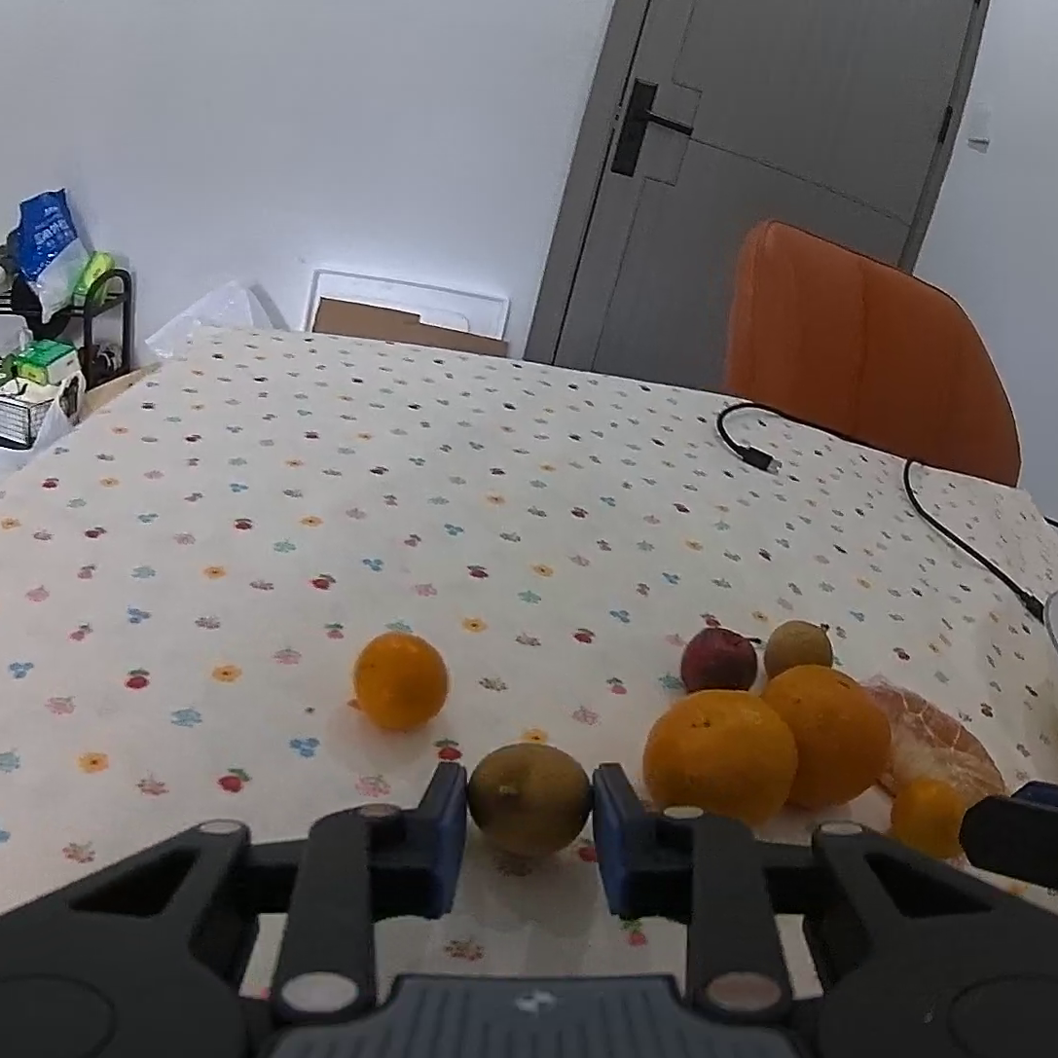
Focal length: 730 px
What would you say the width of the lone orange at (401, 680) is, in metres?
I'd put it at 0.026 metres.
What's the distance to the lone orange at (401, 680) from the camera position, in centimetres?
Estimated at 18.3 centimetres.
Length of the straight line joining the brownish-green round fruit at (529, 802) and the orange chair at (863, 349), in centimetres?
I get 70.8 centimetres.
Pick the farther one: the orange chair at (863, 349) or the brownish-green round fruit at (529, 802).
The orange chair is the farther one.
